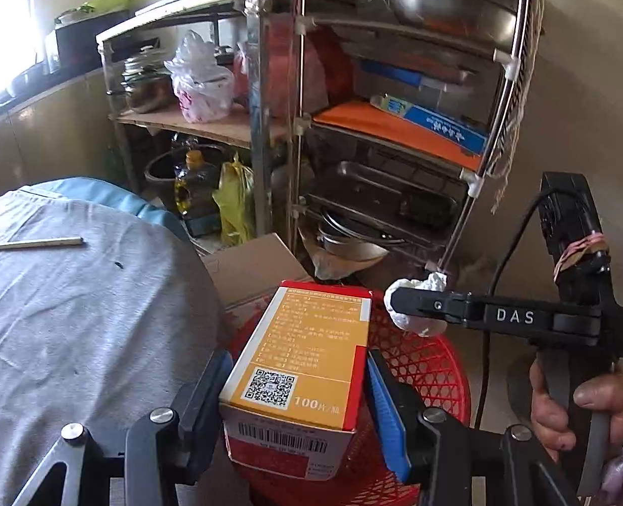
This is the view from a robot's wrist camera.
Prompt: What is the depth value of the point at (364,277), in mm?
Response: 784 mm.

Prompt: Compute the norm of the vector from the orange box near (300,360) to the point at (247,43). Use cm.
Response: roughly 50.0 cm

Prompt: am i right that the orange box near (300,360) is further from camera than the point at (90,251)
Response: No.

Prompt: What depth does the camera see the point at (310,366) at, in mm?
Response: I'd say 104 mm.

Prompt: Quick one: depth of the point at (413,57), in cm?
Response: Maybe 50.1 cm.

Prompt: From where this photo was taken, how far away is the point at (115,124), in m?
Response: I'd estimate 0.824 m.

